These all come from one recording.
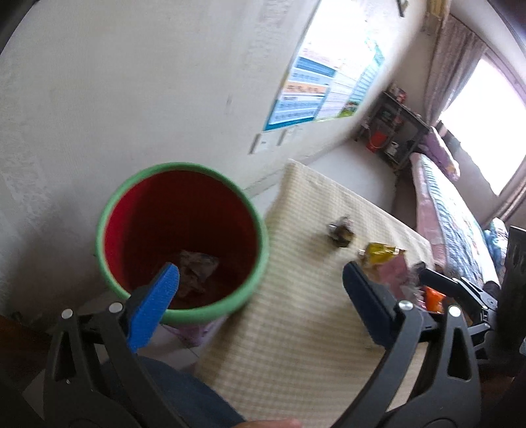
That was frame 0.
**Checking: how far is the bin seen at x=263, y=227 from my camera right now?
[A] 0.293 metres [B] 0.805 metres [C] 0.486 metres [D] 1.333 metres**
A

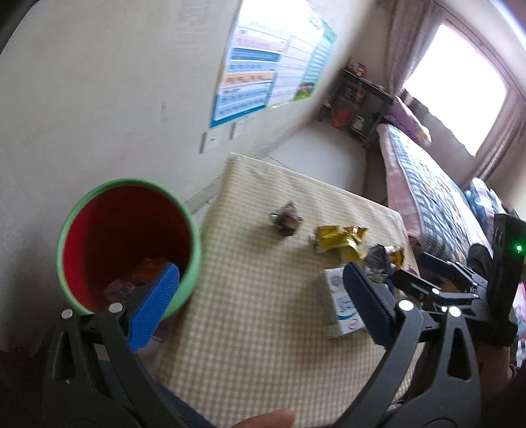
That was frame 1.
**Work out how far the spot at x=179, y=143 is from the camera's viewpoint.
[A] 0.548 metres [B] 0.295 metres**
A

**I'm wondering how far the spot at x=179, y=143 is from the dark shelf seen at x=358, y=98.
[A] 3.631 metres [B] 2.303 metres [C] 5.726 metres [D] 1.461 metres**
B

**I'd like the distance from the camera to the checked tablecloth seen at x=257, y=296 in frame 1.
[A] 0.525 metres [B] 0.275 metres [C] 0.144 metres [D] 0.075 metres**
B

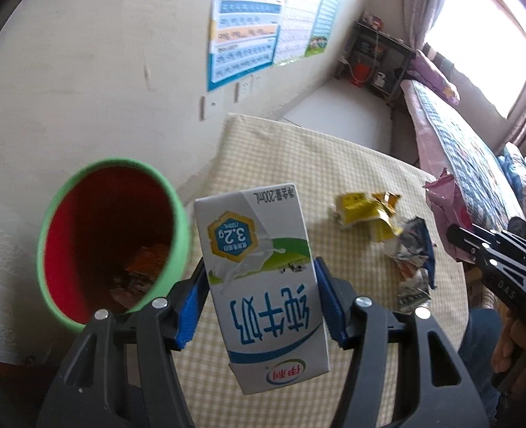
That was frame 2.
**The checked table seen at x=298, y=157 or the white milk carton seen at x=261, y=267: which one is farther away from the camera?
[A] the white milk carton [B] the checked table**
B

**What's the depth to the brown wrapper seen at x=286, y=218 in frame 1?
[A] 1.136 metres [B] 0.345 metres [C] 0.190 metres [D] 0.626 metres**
B

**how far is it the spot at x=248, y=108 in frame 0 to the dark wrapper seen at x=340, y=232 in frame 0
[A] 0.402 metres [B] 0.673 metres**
A

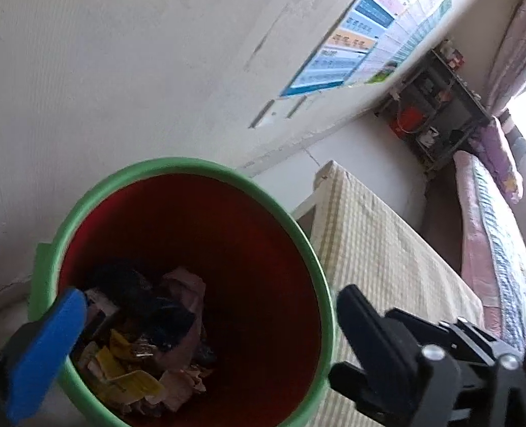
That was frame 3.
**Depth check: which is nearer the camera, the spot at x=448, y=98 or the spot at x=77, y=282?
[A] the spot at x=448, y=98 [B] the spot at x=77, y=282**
B

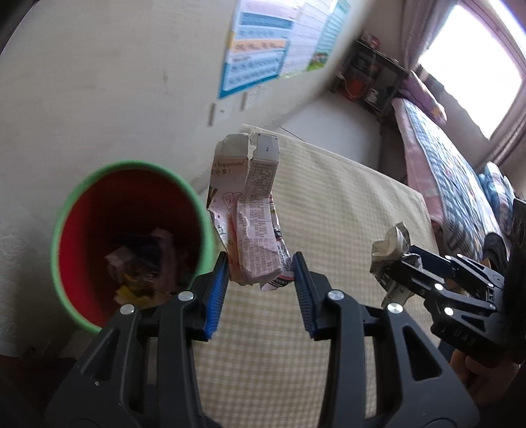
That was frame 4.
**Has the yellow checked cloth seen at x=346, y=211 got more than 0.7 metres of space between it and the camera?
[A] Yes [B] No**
B

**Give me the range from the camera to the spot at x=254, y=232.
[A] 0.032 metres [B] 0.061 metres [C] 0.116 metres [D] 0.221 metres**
C

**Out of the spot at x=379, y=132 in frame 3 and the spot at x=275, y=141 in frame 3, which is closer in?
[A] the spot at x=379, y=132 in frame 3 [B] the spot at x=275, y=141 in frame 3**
B

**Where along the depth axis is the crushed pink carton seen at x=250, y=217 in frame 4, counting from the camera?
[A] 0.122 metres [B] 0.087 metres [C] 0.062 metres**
A

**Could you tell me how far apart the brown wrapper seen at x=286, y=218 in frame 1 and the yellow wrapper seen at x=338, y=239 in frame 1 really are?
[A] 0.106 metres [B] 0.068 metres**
A

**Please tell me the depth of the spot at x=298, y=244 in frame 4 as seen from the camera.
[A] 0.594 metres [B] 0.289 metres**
B

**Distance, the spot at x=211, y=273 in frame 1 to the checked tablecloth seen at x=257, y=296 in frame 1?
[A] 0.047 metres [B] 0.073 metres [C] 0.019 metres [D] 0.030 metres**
B

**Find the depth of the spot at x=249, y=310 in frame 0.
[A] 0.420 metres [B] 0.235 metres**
B

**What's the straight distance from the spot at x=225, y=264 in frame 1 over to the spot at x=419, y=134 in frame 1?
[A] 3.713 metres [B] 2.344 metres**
B

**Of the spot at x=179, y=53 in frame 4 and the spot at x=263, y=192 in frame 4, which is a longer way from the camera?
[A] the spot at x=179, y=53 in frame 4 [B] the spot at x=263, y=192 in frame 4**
A

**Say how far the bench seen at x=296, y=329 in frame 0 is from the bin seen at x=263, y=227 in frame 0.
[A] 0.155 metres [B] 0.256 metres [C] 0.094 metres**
A

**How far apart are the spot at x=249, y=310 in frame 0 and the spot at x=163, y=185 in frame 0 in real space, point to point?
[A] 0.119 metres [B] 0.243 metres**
B

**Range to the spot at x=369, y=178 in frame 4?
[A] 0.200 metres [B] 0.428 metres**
B

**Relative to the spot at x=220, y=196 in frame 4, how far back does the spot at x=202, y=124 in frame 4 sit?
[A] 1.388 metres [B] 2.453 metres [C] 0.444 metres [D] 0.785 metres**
C

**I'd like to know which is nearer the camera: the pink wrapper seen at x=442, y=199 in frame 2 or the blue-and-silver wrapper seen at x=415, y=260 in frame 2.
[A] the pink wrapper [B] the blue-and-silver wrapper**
A

